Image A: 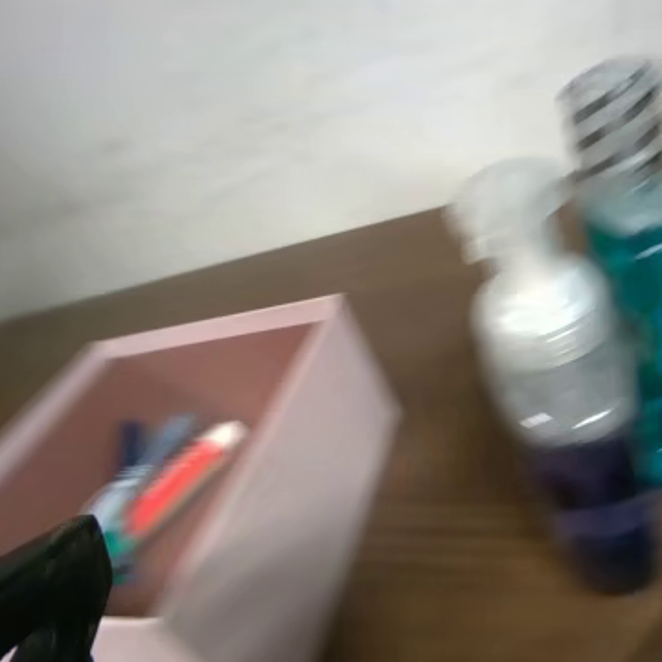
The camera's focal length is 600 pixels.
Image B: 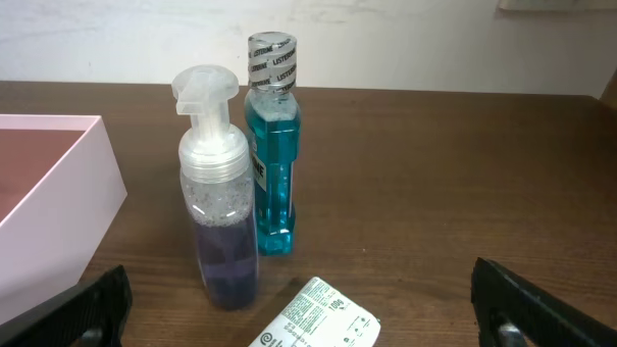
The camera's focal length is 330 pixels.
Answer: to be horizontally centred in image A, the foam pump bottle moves left.
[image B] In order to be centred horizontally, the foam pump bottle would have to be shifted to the right.
